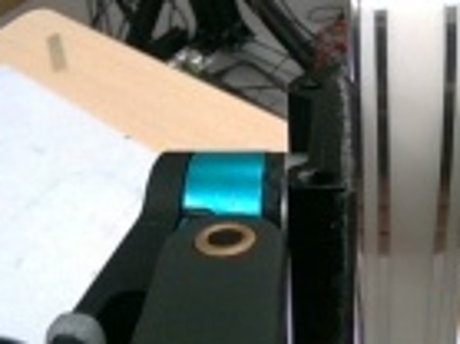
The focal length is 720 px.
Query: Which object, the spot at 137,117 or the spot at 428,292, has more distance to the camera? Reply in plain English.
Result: The spot at 137,117 lies farther out.
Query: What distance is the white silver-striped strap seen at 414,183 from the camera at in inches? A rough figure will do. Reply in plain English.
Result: Its depth is about 4 inches.
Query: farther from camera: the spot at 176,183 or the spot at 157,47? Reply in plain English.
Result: Farther: the spot at 157,47
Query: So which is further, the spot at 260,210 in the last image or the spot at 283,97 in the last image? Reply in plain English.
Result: The spot at 283,97 in the last image, by depth.
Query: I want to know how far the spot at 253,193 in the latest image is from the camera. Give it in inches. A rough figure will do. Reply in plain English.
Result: Somewhere near 3 inches.
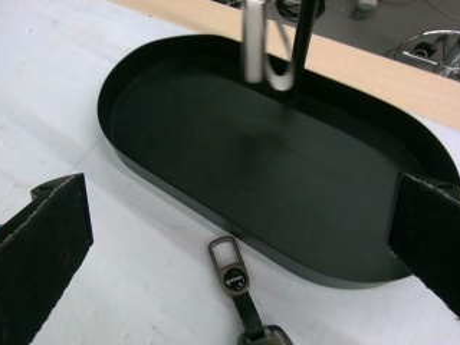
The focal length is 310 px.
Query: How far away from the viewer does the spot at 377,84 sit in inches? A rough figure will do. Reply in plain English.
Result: About 13 inches.
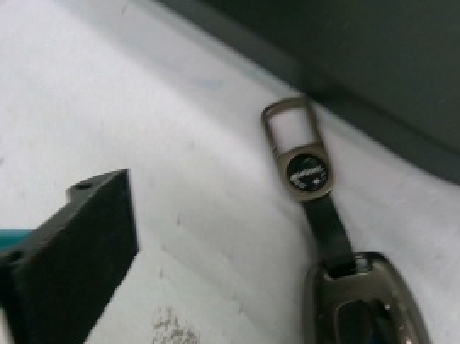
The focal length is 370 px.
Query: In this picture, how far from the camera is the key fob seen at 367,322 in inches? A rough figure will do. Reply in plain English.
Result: Its depth is about 4 inches.
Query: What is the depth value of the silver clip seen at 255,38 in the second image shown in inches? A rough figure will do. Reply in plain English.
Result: Depth: 8 inches.
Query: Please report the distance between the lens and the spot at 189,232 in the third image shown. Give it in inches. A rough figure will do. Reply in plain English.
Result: About 6 inches.
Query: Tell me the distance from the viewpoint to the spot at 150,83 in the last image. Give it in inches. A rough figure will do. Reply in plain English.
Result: That's 7 inches.
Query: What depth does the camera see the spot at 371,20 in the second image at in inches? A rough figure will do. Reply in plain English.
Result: I'd say 53 inches.
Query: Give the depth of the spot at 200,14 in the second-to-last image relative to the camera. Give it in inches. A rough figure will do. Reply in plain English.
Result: I'd estimate 15 inches.
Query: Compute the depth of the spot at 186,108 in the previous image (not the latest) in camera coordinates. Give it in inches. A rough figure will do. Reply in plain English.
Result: Close to 12 inches.
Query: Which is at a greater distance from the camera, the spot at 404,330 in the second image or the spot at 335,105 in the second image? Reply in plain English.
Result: The spot at 335,105 in the second image sits farther back.
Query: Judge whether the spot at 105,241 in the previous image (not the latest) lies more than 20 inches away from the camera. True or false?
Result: false
